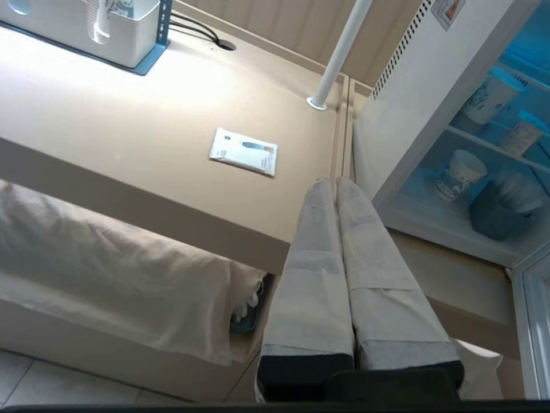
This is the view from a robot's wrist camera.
- How wide must the gripper open to fit around the cup at pixel <466, 170>?
- About 62 millimeters, judging by the image.
- longest dimension the cup at pixel <466, 170>
- Somewhere around 98 millimeters.
- From the camera, how far is the white cloth at pixel <35, 251>?
- It's roughly 886 millimeters from the lens.
- the depth at the cup at pixel <466, 170>?
- 729 millimeters.
